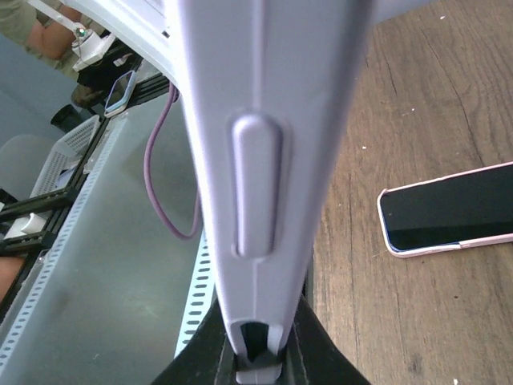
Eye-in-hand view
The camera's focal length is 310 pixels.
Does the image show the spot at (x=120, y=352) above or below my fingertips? below
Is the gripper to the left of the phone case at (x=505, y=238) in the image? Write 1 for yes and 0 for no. 1
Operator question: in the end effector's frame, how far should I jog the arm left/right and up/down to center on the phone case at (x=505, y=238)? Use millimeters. right 212 mm, then down 77 mm
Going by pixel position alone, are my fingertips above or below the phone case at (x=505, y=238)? below
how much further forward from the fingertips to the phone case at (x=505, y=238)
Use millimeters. ~156 mm
